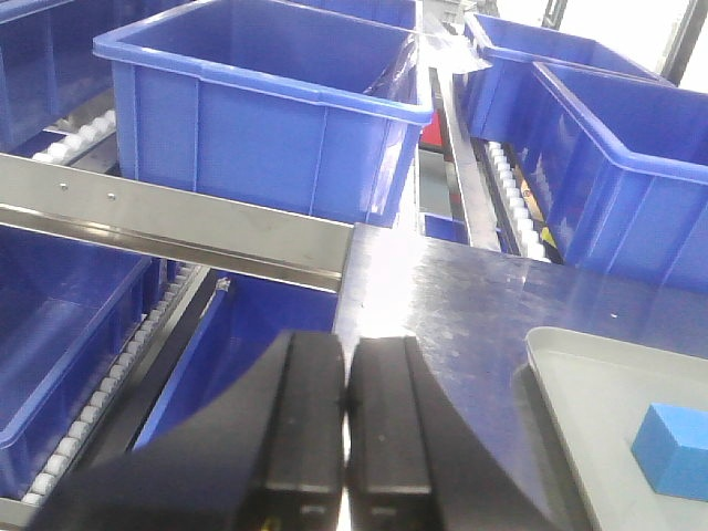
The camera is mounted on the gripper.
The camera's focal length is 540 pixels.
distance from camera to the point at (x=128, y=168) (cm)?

Its depth is about 61.8 cm.

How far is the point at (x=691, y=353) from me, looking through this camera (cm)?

The camera is 47.2 cm from the point at (x=691, y=353).

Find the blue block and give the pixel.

(x=674, y=448)

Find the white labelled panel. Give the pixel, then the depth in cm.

This photo doesn't show any white labelled panel.

